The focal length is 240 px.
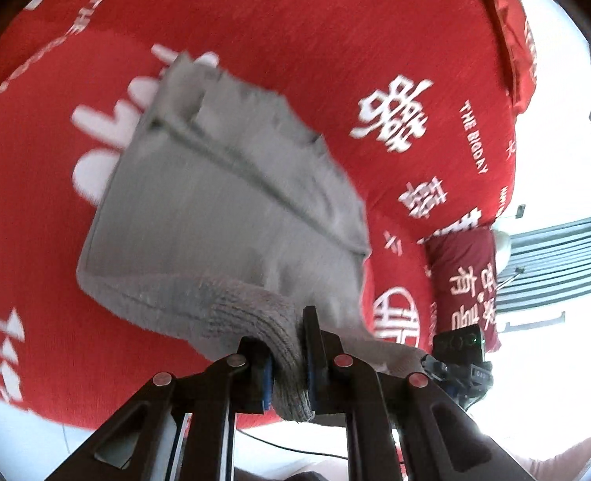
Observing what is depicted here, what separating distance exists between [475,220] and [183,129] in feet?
3.570

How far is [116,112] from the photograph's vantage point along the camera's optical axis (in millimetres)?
184

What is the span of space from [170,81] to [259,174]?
0.187m

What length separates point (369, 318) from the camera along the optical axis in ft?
1.546

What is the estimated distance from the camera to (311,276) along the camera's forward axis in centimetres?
33.1

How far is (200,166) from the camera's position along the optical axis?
250 mm

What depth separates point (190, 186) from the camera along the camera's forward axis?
239 mm

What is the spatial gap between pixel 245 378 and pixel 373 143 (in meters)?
0.520

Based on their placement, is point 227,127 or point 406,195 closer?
point 227,127

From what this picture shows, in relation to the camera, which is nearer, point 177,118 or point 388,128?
point 177,118

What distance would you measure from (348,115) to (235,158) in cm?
26.3

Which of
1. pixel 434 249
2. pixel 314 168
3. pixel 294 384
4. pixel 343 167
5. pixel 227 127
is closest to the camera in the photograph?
pixel 294 384

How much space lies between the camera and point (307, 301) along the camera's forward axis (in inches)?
12.19

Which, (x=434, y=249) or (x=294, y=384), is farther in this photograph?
(x=434, y=249)

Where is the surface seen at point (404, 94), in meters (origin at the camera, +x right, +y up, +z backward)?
(0.221, 0.296, -0.390)

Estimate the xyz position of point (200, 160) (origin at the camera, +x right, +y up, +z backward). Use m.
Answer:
(-0.108, 0.092, -0.251)

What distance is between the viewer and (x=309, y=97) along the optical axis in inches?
15.16

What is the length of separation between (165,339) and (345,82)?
0.460 m

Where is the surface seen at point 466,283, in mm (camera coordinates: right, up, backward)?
(712, -170, -814)

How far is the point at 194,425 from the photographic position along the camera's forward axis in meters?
0.047

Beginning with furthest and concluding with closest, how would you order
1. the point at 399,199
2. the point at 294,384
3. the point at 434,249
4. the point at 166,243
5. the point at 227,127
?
the point at 434,249
the point at 399,199
the point at 227,127
the point at 166,243
the point at 294,384

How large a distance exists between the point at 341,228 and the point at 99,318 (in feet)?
1.233

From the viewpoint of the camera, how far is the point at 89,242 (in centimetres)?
15.6
